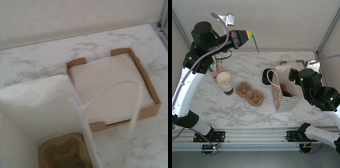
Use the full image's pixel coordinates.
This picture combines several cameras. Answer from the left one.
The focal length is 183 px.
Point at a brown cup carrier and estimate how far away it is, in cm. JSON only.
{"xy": [62, 154], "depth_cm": 42.1}
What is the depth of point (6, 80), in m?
0.598
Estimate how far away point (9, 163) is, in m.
0.246
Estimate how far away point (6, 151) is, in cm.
24.6
